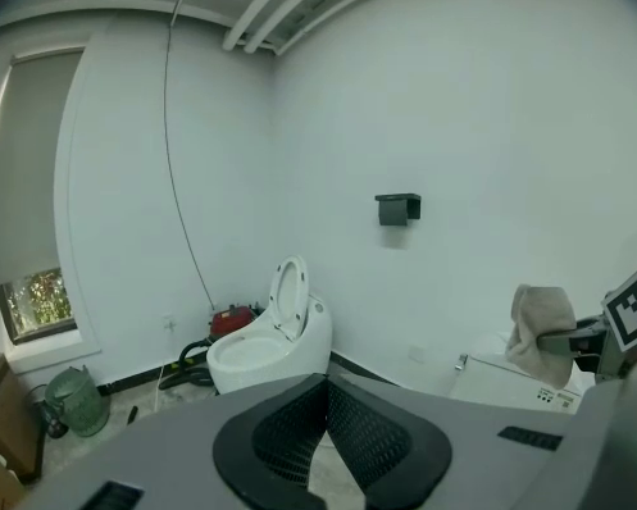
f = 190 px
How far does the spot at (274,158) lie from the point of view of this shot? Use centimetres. 155.2
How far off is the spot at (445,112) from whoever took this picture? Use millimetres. 649
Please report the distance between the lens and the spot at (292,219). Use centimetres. 146.0
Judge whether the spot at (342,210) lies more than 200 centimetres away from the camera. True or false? False.
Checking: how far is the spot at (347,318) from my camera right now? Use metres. 1.172
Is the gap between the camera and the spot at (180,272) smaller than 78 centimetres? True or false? False.
